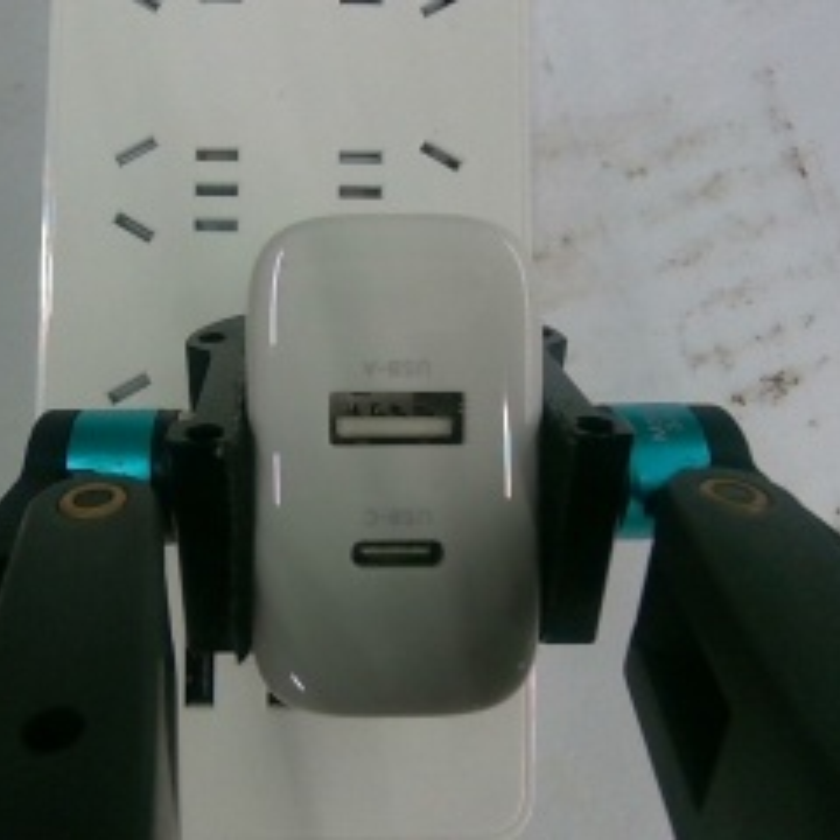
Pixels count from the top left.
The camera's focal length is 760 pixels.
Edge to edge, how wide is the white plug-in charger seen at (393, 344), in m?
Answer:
0.033
